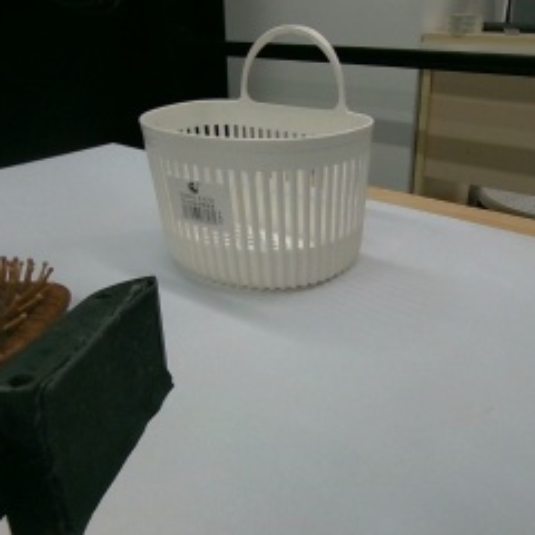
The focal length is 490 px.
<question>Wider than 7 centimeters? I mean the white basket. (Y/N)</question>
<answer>Y</answer>
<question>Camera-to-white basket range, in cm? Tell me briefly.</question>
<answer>Roughly 28.8 centimeters.</answer>
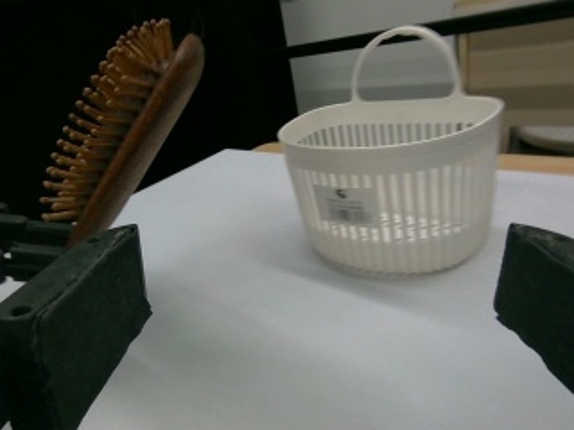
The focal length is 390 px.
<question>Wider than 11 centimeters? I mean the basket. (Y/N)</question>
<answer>Y</answer>
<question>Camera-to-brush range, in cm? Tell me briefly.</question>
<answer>Roughly 19.2 centimeters.</answer>
